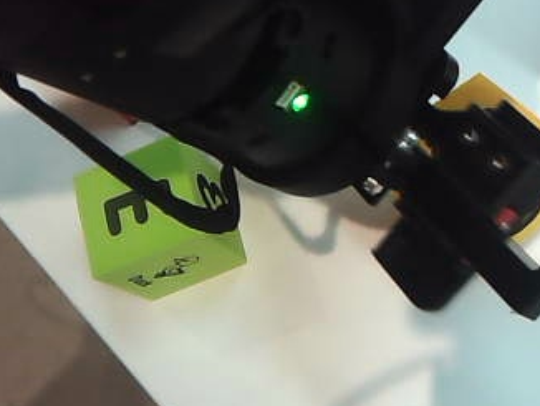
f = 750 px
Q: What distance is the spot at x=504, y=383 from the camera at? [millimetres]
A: 298
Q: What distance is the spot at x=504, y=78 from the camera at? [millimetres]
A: 340
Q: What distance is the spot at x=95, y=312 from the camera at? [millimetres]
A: 375
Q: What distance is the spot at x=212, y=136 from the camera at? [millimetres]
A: 181
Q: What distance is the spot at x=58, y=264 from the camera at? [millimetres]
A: 391
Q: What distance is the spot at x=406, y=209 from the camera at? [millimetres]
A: 203
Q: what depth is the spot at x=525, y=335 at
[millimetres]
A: 301
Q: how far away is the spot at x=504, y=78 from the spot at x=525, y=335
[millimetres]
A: 119
